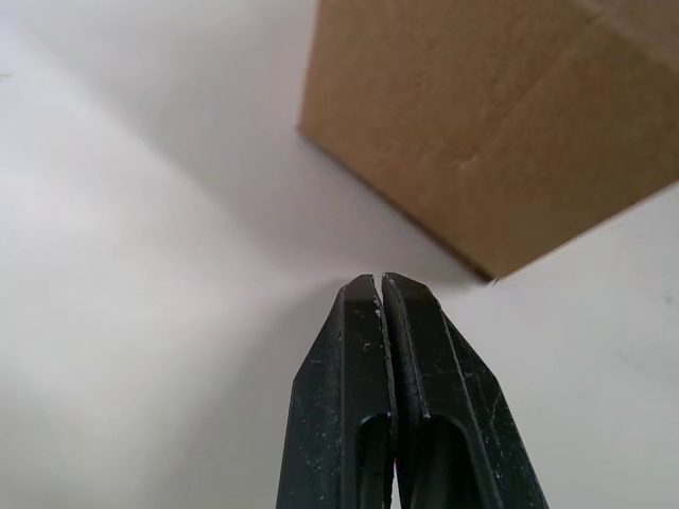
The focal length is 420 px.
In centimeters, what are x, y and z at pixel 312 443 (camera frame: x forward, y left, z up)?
(5.6, 0.4, -2.6)

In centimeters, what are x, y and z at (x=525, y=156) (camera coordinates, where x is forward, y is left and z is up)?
(7.3, -3.2, 1.7)

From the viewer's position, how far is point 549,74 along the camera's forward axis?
6.1cm

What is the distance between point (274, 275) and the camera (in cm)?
10.5

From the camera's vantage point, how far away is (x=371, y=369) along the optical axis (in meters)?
0.063

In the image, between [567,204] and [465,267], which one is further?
[465,267]

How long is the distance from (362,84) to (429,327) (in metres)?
0.049

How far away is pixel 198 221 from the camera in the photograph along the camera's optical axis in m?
0.106

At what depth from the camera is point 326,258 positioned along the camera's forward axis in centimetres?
10.9

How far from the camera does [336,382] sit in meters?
0.063

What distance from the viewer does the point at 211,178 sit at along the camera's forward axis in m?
0.110

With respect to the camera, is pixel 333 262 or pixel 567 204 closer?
pixel 567 204

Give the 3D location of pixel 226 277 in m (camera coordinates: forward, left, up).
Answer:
(0.102, 0.028, -0.006)

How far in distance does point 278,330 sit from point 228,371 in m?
0.014

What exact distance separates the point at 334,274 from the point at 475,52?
6.1 centimetres

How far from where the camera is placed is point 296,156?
0.116 metres

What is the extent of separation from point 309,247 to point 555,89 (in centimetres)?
6.6

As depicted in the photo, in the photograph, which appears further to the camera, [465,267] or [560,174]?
[465,267]

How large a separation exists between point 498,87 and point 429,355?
0.044m

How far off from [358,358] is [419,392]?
11 millimetres

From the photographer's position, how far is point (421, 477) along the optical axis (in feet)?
0.195
